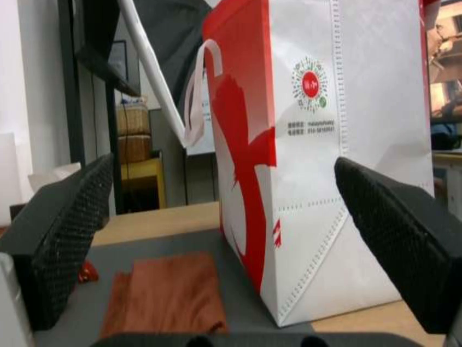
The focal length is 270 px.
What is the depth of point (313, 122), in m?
0.292
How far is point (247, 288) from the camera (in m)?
0.374
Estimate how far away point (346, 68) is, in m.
0.298
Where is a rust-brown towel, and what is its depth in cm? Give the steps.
Pixel: (169, 294)
Opposite edges: (110, 297), (218, 292)
Size in pixels = √((218 − 110)² + (297 − 292)²) = 108 px
True size ≈ 14.7 cm
Distance = focal length × true size ÷ size in pixels = 270 × 14.7 ÷ 108 = 36.8 cm
